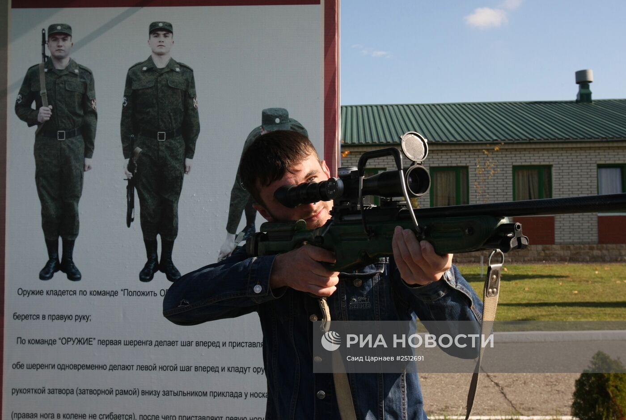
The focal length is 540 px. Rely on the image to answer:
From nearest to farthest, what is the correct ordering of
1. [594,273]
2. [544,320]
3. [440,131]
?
[544,320], [594,273], [440,131]

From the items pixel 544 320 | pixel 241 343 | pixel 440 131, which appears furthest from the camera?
pixel 440 131

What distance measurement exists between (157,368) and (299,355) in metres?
2.03

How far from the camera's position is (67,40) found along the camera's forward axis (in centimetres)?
388

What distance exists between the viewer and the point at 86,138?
390cm

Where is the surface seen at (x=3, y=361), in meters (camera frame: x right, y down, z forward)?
(-2.19, 1.07, 3.79)

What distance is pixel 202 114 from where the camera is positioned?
3881 millimetres

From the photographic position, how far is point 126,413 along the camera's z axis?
3.71 metres

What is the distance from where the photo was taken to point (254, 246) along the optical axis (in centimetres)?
231

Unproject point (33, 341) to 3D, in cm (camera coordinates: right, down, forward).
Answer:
(-197, 93, 379)

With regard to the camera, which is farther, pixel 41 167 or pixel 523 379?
pixel 523 379

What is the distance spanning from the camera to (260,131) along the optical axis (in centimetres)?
383

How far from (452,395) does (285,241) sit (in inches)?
179

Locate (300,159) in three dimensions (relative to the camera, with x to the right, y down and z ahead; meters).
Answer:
(-0.05, -0.21, 2.18)

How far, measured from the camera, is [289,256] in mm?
2025

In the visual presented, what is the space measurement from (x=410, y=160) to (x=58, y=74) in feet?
10.6

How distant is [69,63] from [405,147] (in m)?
3.22

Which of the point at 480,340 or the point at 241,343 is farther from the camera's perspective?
the point at 241,343

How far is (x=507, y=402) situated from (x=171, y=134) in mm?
4366

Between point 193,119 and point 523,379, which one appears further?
point 523,379

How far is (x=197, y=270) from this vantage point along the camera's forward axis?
227 cm

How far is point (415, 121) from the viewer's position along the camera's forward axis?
68.1ft

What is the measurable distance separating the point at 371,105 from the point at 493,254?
22591 mm
